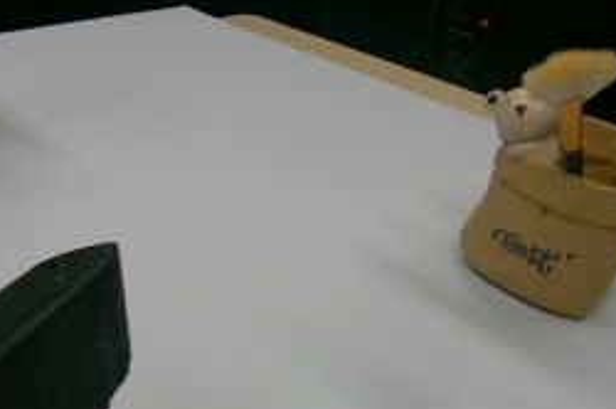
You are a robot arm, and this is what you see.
Question: If detections are sorted by top-left-origin y in ascending order, which comes first, the bear or the sack?
Answer: the bear

Question: If this picture were rotated 90 degrees clockwise, which of the bear or the sack would be further left?
Answer: the sack

Question: If you kept only the pixel columns with index below width / 2, would the bear still be visible?
Answer: no

Question: For the bear to come early in a sideways sweep across the picture, which side should the sweep start on, left or right?
Answer: right

Question: If I flick the sack sideways toward whichever left-or-right border of the image is closest, does it go right or left?
Answer: right

Question: Would someone who claims the sack lies right of the image centre be mistaken?
Answer: no

